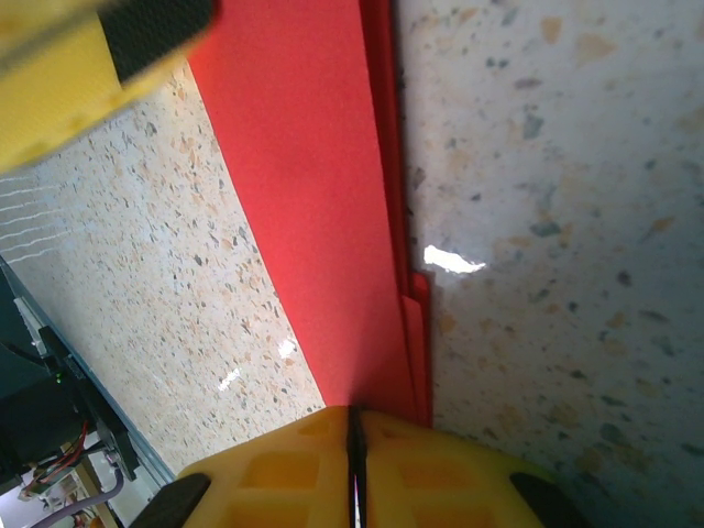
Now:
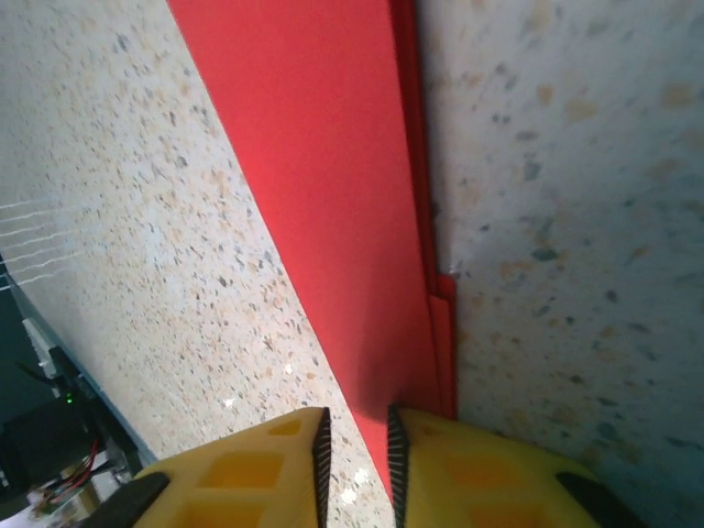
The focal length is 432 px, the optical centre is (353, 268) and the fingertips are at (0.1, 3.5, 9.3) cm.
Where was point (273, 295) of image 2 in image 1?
[248, 275]
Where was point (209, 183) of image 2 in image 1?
[179, 151]
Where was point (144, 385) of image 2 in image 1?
[129, 367]
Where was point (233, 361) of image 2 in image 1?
[212, 344]
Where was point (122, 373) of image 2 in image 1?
[108, 354]
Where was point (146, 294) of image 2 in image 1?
[125, 273]
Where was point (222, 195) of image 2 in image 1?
[193, 164]
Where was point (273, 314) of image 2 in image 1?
[250, 295]
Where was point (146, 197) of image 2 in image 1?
[119, 169]
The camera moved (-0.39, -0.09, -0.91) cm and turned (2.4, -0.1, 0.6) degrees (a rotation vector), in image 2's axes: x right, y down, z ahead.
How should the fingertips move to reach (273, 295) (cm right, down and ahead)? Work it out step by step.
Match in image 1: (248, 275)
Lens distortion: small
With the camera's turn undone = (248, 275) rotated by (-2.4, 0.1, -0.6) degrees = (249, 294)
Disparity in x = 249 - 273 = -24 px
Pixels from centre = 249 - 353 = -104 px
Depth = (focal length · move right - pixels from centre · move ahead) / disparity = (432 · (-0.39) - (-104) · (-0.91)) / (-24) = (-168.48 - 94.64) / (-24) = -263.12 / (-24) = 11.0 cm
Right of the camera = (x - centre x) · depth / focal length = (273 - 353) · 11.0 / 432 = -2.0 cm
Down from the camera = (y - centre y) · depth / focal length = (295 - 268) · 11.0 / 432 = 0.7 cm
From the fingertips = (right, down, depth) - fingertips = (-2.0, 0.7, 11.0) - (0.1, 3.5, 9.3) = (-2.1, -2.8, 1.7) cm
Between the fingers? no
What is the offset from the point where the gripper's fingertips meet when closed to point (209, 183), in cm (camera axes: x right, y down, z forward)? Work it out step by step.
Match in image 1: (179, 151)
Lens distortion: small
With the camera's turn undone = (179, 151) rotated by (-2.4, 0.1, -0.6) degrees = (181, 172)
Disparity in x = 181 - 209 = -28 px
Pixels from centre = 181 - 353 = -172 px
Depth = (focal length · move right - pixels from centre · move ahead) / disparity = (432 · (-0.39) - (-172) · (-0.91)) / (-28) = (-168.48 - 156.52) / (-28) = -325 / (-28) = 11.6 cm
Right of the camera = (x - centre x) · depth / focal length = (209 - 353) · 11.6 / 432 = -3.9 cm
Down from the camera = (y - centre y) · depth / focal length = (183 - 268) · 11.6 / 432 = -2.3 cm
From the fingertips = (right, down, depth) - fingertips = (-3.9, -2.3, 11.6) - (0.1, 3.5, 9.3) = (-4.0, -5.8, 2.3) cm
Between the fingers? no
